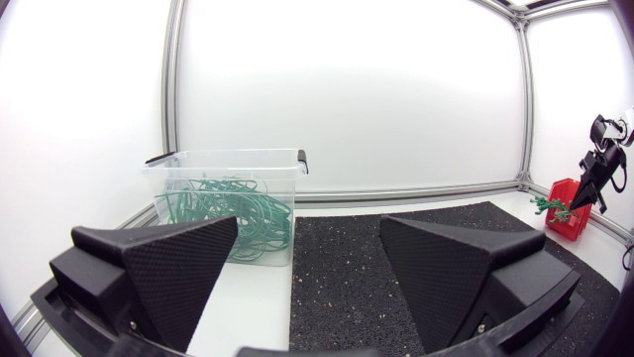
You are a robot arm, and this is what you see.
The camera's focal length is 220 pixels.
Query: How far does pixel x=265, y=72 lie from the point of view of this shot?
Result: Its depth is about 58.3 centimeters.
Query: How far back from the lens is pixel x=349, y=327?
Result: Pixel x=349, y=327 sits about 20.8 centimeters away.
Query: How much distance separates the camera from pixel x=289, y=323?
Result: About 21.6 centimeters from the camera.
